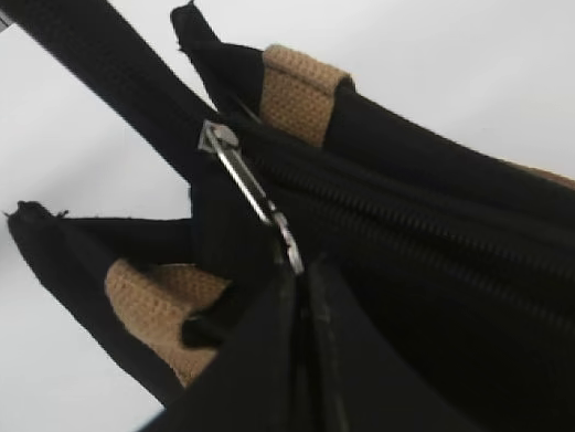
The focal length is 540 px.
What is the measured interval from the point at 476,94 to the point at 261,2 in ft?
0.701

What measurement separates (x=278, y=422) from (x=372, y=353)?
0.87 inches

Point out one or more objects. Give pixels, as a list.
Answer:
- zipper (430, 231)

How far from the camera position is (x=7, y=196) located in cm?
47.9

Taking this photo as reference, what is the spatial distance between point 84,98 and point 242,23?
0.159m

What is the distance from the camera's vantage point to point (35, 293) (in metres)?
0.422

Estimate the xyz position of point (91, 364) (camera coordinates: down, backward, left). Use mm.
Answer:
(99, -377, 132)

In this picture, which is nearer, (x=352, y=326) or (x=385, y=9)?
(x=352, y=326)

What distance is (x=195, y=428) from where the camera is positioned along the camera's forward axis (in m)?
0.066

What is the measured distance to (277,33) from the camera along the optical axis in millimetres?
448

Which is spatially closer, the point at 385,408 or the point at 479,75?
the point at 385,408

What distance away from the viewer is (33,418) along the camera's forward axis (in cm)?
37.6

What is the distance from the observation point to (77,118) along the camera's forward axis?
48.9 centimetres

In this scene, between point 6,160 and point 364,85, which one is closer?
point 364,85

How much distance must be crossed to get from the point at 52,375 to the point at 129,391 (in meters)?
0.065

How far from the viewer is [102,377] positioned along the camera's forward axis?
0.370 m

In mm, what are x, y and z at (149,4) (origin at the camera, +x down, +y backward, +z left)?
(-202, -521, 132)

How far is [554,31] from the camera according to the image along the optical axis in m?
0.360
